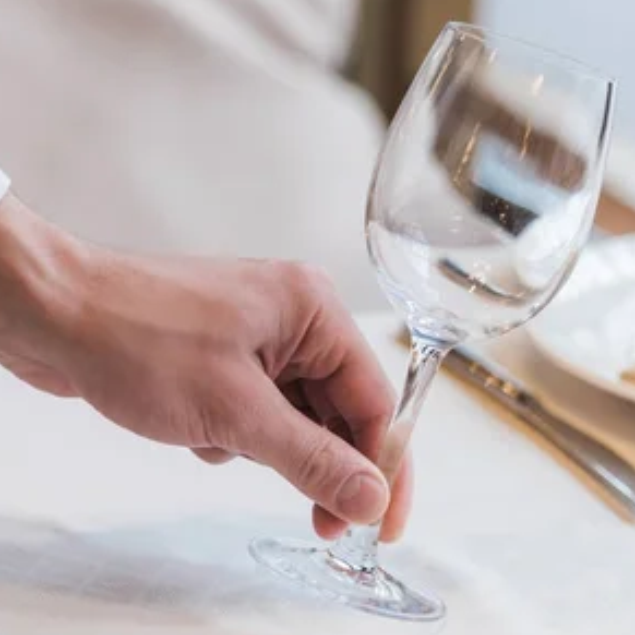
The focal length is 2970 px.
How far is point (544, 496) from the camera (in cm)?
111.6
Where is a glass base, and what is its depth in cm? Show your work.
Location: (348, 581)
Endpoints: (252, 546), (441, 616)
Apparent size = √((441 - 252)² + (616 - 546)²) = 202 px
Physical size ≈ 6.9 cm
Depth = focal length · physical size / apparent size = 2970 · 6.9 / 202 = 101.5 cm
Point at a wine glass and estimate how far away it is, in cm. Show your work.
Location: (465, 241)
Endpoints: (343, 603), (535, 49)
Apparent size = √((535 - 343)² + (603 - 49)²) = 586 px
Physical size ≈ 19.5 cm
Depth = focal length · physical size / apparent size = 2970 · 19.5 / 586 = 98.8 cm
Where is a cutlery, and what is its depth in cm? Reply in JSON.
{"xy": [559, 433], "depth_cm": 115.4}
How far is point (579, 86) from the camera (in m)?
0.98
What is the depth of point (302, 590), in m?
1.01
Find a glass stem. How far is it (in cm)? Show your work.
Location: (393, 448)
Endpoints: (352, 566), (433, 341)
Apparent size = √((433 - 352)² + (566 - 341)²) = 239 px
Physical size ≈ 8.2 cm
Depth = focal length · physical size / apparent size = 2970 · 8.2 / 239 = 101.9 cm
